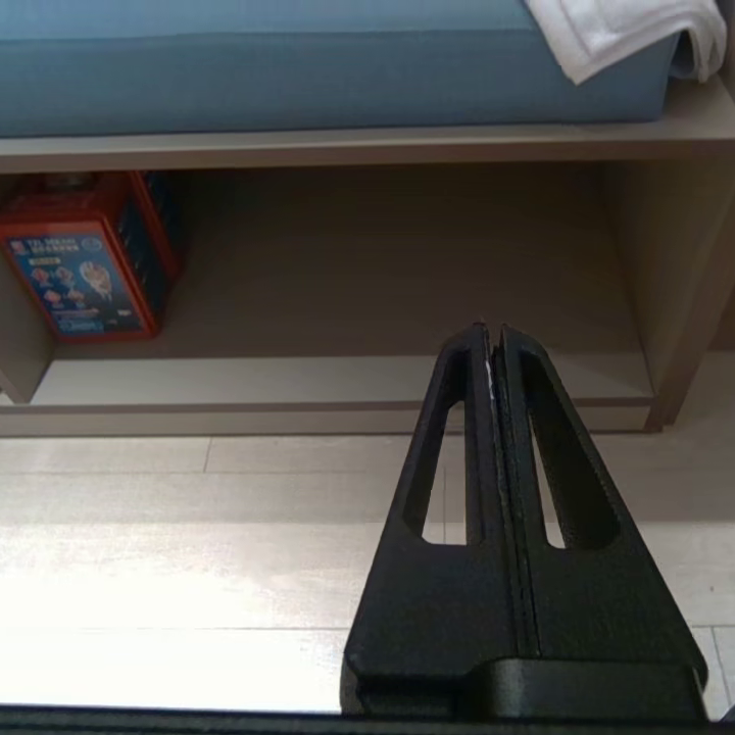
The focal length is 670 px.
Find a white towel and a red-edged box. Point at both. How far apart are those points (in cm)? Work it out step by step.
White towel: at (596, 29), depth ≈ 49.3 cm
Red-edged box: at (69, 228), depth ≈ 74.9 cm
Offset in the image plane ≈ 54.4 cm
Depth offset = 74.9 - 49.3 = 25.6 cm
Distance = sqrt(offset in the image plane^2 + depth offset^2) = sqrt(54.4^2 + 25.6^2) = 60.1 cm
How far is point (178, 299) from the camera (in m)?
0.93
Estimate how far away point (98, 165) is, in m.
0.56
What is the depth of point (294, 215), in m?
1.03
